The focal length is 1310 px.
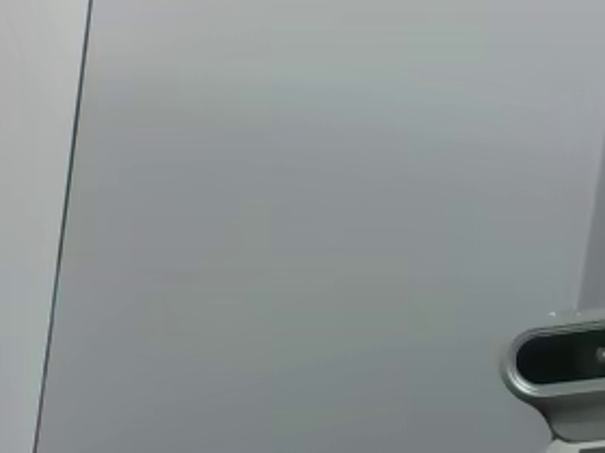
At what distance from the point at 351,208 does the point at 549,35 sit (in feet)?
0.607

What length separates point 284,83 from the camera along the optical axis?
968 mm

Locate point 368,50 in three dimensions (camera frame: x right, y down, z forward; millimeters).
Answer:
(47, -127, 963)

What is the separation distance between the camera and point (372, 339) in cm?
95.6

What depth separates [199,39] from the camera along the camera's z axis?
3.197 feet

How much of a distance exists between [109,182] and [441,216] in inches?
9.69

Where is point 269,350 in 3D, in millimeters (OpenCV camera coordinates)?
(-25, 92, 963)

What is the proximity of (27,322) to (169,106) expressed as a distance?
0.190 meters

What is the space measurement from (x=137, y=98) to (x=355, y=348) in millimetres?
245

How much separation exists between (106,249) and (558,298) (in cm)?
33.1

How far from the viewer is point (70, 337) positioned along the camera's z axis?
977 millimetres

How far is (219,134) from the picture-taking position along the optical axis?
0.970 meters

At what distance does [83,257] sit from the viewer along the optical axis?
0.976 meters

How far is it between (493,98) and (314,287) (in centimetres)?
18.7

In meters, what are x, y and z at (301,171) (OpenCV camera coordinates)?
(-0.001, -0.040, 0.964)

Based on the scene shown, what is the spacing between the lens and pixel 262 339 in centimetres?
96.4

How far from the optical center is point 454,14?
0.959 metres

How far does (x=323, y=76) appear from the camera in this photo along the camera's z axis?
965 mm
